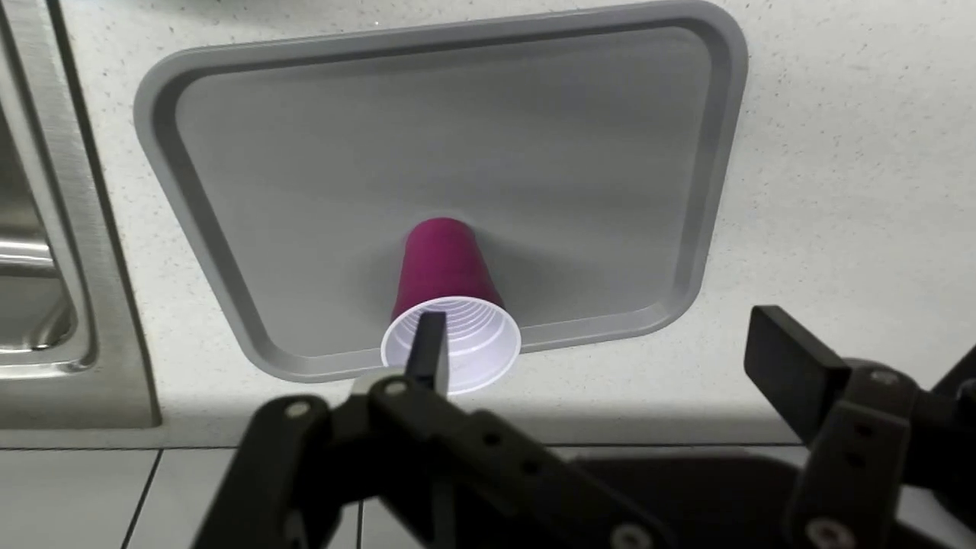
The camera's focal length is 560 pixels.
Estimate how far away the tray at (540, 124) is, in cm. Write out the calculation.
True span ≈ 41.2 cm
Edges: (180, 223), (725, 167)
Apparent span = √((725 − 180)² + (223 − 167)²) = 548 px
Distance = focal length × true span ÷ apparent span = 560 × 41.2 ÷ 548 = 42.1 cm
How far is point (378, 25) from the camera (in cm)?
35.4
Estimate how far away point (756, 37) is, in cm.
39.3
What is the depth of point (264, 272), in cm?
45.4
